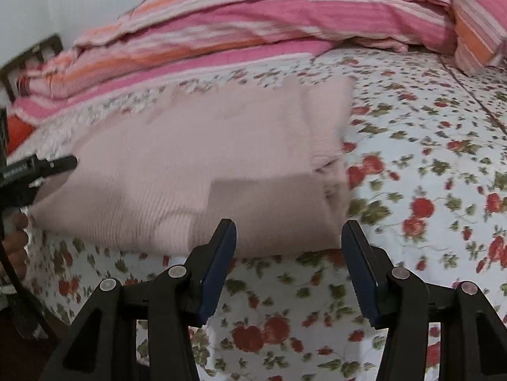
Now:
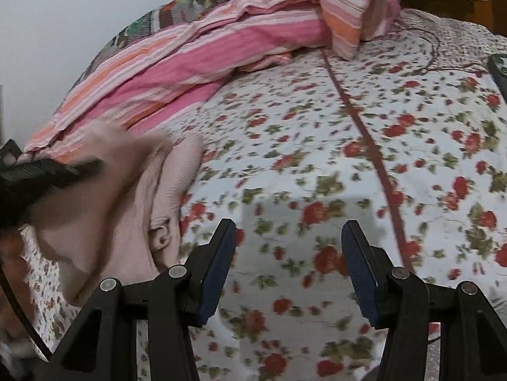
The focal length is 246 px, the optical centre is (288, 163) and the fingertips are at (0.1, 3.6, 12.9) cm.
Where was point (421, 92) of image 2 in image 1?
out of view
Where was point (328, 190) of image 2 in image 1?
[502, 186]
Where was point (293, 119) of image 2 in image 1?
[447, 109]
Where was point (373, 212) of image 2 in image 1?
out of view
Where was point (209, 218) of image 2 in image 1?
[391, 177]
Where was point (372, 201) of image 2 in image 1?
out of view
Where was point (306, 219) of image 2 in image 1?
[488, 206]
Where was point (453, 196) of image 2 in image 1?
out of view
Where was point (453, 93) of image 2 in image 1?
out of view
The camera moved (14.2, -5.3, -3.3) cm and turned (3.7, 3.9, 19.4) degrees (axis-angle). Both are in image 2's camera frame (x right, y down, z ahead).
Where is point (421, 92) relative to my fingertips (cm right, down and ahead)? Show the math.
Match in image 1: out of view, so can't triangulate
Estimated depth ≈ 24.8 cm
Right of the camera ≈ 15.4 cm
Down from the camera ≈ -8.3 cm
From the fingertips = (right, down, depth) - fingertips = (15.4, -8.3, 24.8) - (0.1, 3.6, 12.9) = (15.3, -11.9, 11.9) cm
Between the fingers? no
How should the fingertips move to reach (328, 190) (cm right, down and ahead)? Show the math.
Match in image 1: (502, 186)
Lens distortion: too large to triangulate
Estimated depth ≈ 19.9 cm
Right of the camera = (x - centre x) * depth / focal length = (328 - 288) * 19.9 / 246 = 3.2 cm
Down from the camera = (y - centre y) * depth / focal length = (190 - 163) * 19.9 / 246 = 2.2 cm
From the fingertips = (right, down, depth) - fingertips = (3.2, 2.2, 19.9) - (0.1, 3.6, 12.9) = (3.1, -1.4, 7.0) cm
Between the fingers? no
